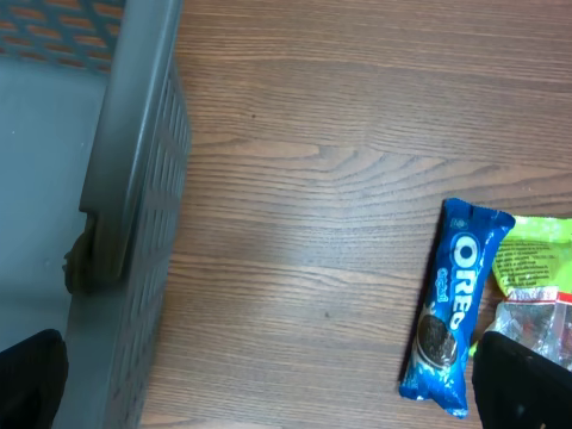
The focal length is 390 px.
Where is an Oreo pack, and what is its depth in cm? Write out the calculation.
Position in the image: (476, 225)
Endpoints: (433, 398), (481, 207)
Apparent size = √((481 − 433)² + (398 − 207)²) = 197 px
Physical size ≈ 18.7 cm
Distance = focal length × physical size / apparent size = 390 × 18.7 / 197 = 37.0 cm
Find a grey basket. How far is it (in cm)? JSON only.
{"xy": [33, 113], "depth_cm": 38.3}
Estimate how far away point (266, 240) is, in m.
0.389
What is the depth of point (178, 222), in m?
0.386
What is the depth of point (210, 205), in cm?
38.8
